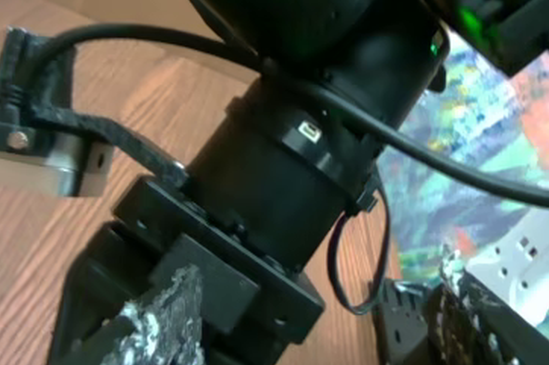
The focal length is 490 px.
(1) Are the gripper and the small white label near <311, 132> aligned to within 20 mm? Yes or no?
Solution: Yes.
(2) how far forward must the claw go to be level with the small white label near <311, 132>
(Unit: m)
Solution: 0.075 m forward.
